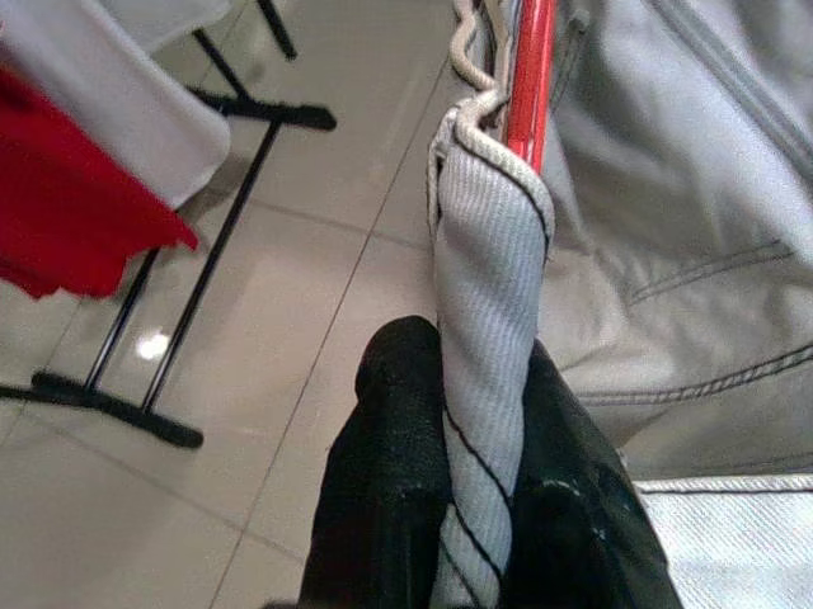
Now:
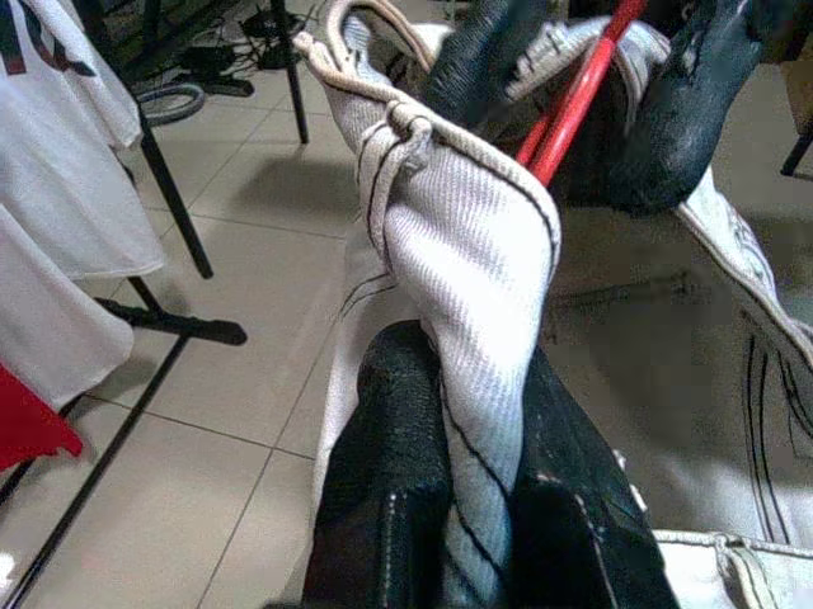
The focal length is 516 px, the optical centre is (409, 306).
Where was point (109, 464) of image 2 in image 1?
[223, 248]
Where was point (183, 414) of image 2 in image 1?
[283, 201]
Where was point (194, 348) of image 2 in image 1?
[286, 135]
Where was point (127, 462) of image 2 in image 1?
[238, 246]
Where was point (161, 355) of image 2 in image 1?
[256, 145]
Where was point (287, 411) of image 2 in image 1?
[382, 198]
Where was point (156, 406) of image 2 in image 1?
[257, 194]
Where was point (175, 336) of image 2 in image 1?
[266, 124]
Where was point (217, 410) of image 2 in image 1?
[314, 197]
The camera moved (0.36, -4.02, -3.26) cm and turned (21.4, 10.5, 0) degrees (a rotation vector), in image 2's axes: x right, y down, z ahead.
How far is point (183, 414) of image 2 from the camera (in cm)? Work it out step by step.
Same point in image 1: (283, 201)
Lens distortion: small
Without the rotation = (283, 201) rotated by (-21.4, -10.5, 0) degrees = (177, 396)
Parallax in y = 396 - 414 = -18 px
Pixels from centre = 396 - 306 = 90 px
Depth = (focal length * move down - pixels from centre * move ahead) / parallax = (516 * (-4.02) - 90 * (-3.26)) / (-18) = (-2074.32 - (-293.4)) / (-18) = -1780.92 / (-18) = 98.9 cm
